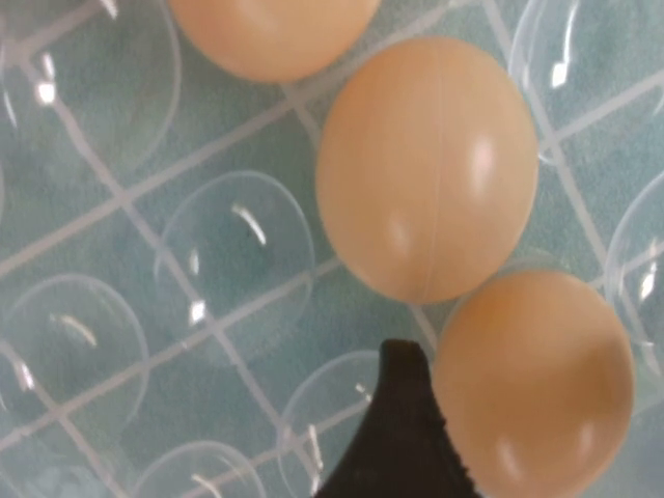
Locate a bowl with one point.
I can't answer that: there isn't a bowl in the photo.
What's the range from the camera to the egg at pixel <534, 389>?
around 12.7cm
